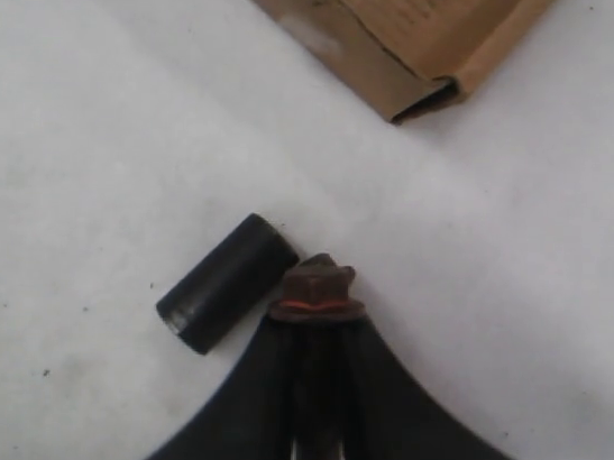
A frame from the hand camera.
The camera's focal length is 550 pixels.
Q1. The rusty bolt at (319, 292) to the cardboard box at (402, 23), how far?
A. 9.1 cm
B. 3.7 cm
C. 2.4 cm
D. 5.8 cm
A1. A. 9.1 cm

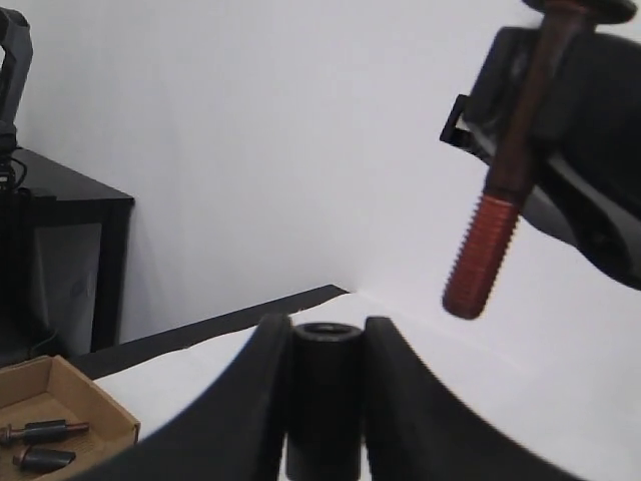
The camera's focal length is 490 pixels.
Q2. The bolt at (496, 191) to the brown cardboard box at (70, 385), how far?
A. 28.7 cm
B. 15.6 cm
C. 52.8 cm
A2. C. 52.8 cm

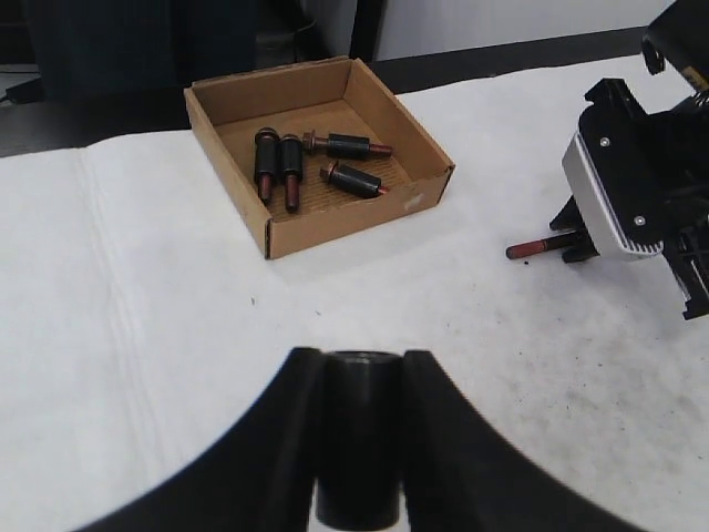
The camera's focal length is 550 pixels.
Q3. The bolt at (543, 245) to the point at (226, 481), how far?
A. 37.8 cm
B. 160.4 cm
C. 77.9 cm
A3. A. 37.8 cm

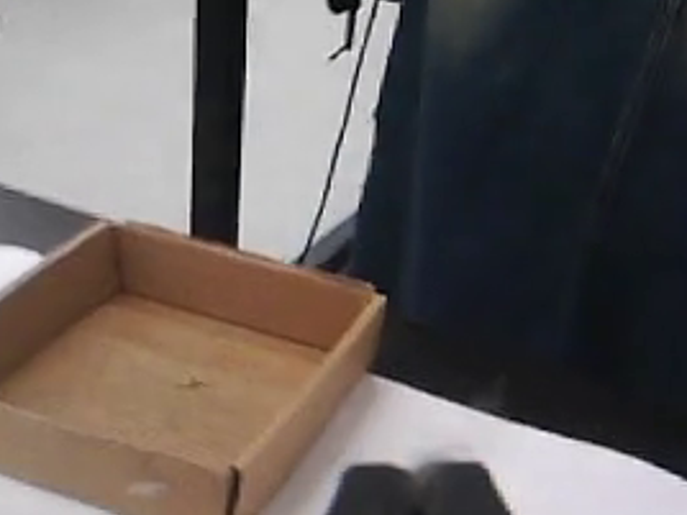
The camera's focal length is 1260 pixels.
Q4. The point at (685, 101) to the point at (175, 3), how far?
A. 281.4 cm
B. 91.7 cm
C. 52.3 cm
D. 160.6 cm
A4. A. 281.4 cm

